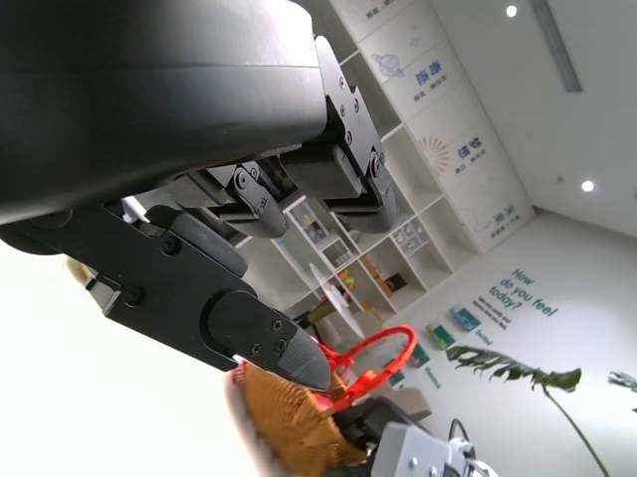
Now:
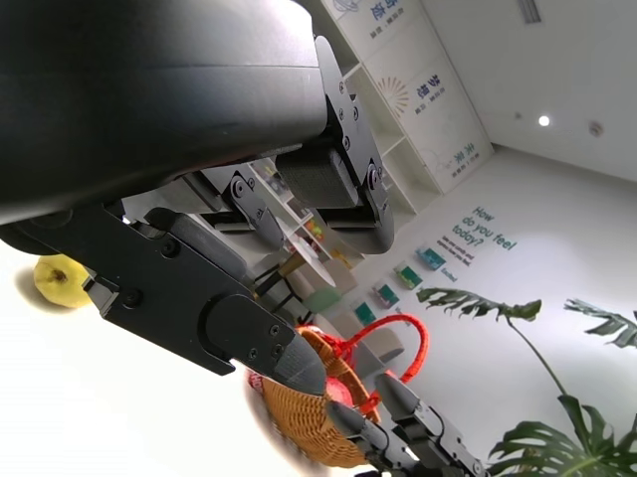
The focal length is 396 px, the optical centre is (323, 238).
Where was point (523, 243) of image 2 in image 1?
[564, 310]
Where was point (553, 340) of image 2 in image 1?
[598, 418]
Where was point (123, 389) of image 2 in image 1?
[140, 366]
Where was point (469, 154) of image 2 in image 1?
[509, 216]
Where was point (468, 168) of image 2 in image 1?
[508, 229]
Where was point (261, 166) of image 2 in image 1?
[300, 212]
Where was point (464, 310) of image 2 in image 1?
[495, 373]
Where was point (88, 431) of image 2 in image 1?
[104, 391]
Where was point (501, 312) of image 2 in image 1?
[536, 379]
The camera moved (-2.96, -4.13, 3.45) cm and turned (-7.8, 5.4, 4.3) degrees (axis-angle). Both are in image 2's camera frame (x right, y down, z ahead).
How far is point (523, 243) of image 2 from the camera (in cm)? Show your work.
Match in image 1: (564, 310)
Lens distortion: small
Corrected for the turn = (564, 310) rotated by (7.8, -5.4, -4.3) degrees = (515, 237)
Shift in x = 515 - 523 = -8 px, too small to triangulate
Depth ≈ 317.0 cm
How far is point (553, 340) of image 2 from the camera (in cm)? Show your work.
Match in image 1: (598, 418)
Lens distortion: small
Corrected for the turn = (598, 418) rotated by (7.8, -5.4, -4.3) degrees = (545, 331)
Shift in y = 331 - 340 = -9 px, too small to triangulate
Depth ≈ 256.7 cm
